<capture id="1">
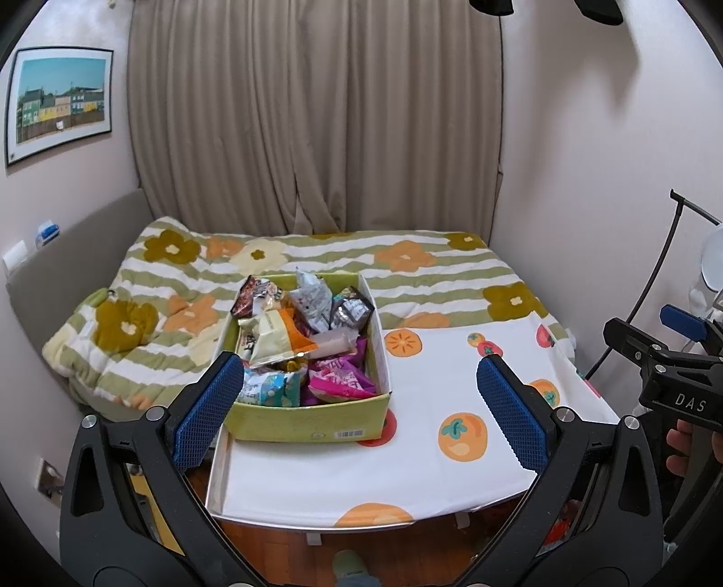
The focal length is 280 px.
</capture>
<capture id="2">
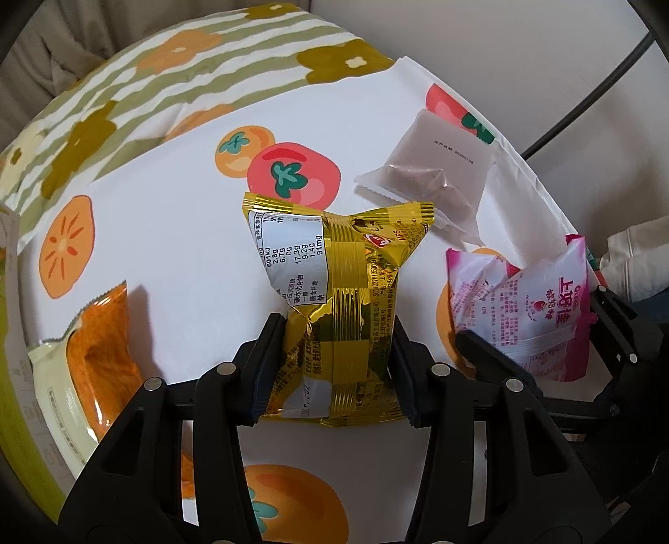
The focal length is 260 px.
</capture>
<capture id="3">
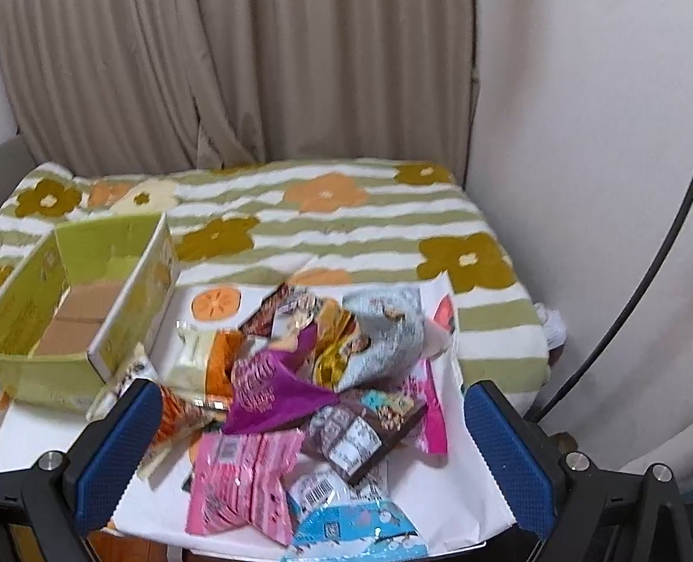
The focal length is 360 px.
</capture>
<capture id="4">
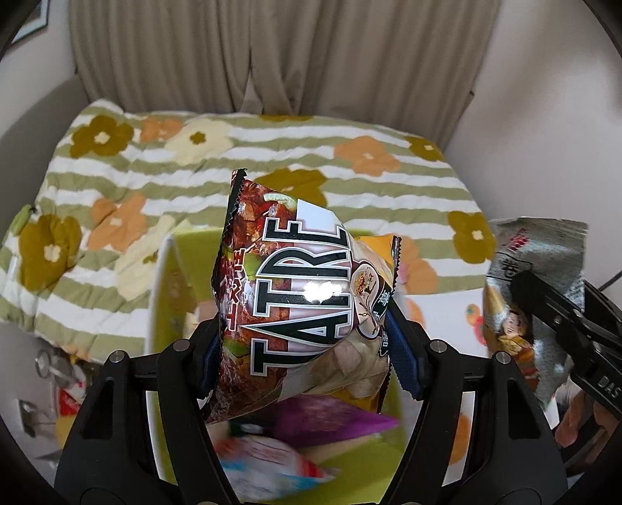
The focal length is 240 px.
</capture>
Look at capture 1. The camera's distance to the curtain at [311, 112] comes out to 4.0 feet.
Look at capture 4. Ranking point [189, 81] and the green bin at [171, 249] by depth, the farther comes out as point [189, 81].
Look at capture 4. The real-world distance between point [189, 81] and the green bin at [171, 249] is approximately 3.8 feet.
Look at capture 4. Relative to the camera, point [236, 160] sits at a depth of 2.6 feet.
